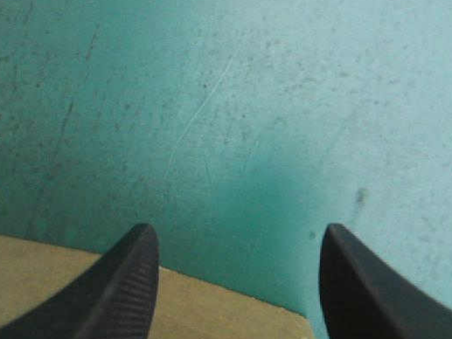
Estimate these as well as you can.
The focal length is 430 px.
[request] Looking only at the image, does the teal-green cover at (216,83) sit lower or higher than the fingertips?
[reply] higher
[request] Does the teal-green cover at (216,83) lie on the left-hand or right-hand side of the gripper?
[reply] left
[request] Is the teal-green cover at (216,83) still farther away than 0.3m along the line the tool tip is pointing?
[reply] no
